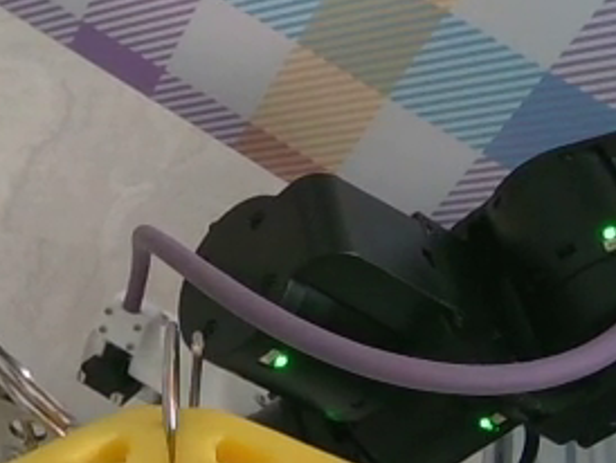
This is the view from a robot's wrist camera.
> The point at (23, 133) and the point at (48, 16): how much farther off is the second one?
170 mm
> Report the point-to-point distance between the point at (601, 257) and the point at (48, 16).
616 mm
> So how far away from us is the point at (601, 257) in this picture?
281 mm
